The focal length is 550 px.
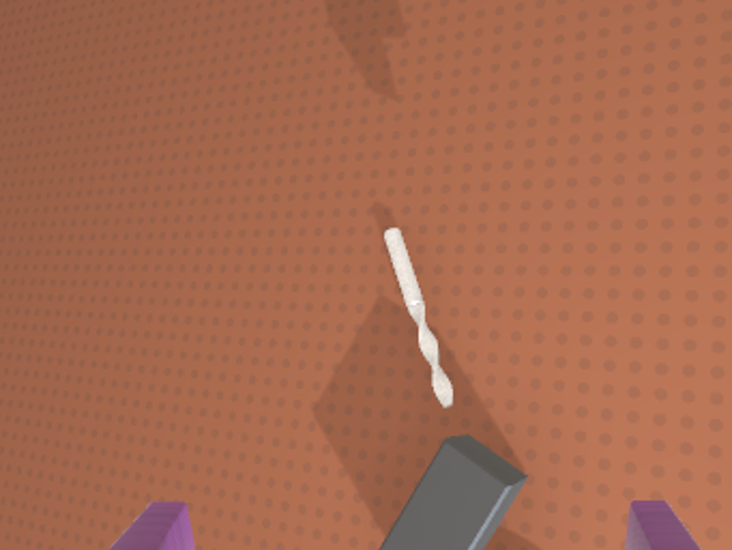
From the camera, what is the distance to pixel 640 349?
201mm

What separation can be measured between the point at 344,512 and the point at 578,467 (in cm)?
10.7

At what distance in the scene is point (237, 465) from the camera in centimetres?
27.9

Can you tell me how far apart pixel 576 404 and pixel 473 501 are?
2.24 inches

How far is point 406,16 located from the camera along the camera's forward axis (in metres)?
0.289

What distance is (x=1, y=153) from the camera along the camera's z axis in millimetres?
429

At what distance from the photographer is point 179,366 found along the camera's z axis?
311 millimetres

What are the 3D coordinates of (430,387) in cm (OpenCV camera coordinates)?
(2.8, 5.0, 23.9)

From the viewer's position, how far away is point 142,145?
1.188 feet

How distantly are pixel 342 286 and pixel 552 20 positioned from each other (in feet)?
0.508

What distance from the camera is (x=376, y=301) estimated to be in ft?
0.859

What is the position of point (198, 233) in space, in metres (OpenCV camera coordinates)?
(-0.091, -0.022, 0.325)

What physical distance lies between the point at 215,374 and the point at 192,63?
0.616 feet

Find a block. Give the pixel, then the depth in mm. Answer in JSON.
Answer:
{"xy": [445, 527], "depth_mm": 193}

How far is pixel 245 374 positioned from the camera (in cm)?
28.9
